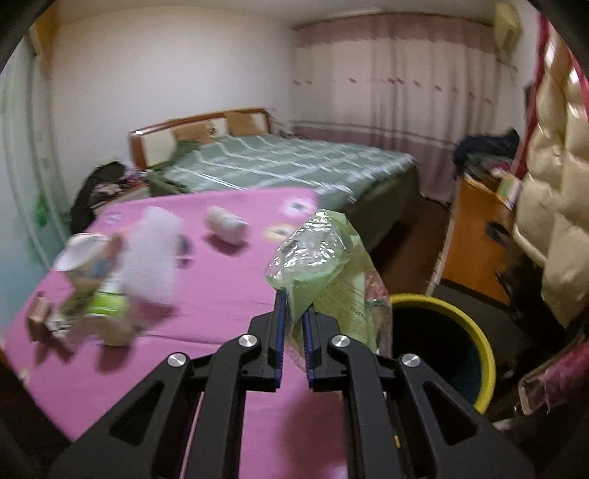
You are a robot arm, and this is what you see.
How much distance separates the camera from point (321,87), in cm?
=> 280.0 cm
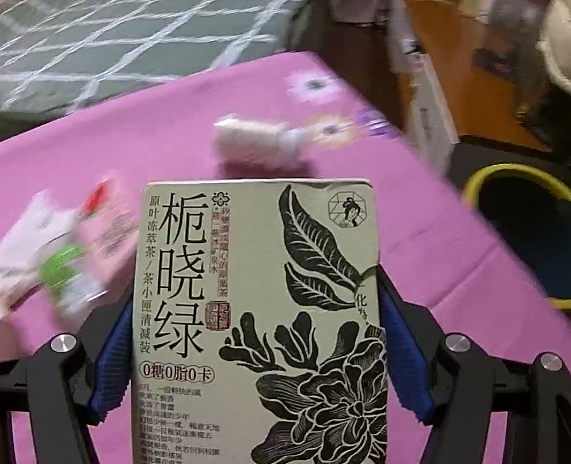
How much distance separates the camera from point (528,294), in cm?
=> 26.1 cm
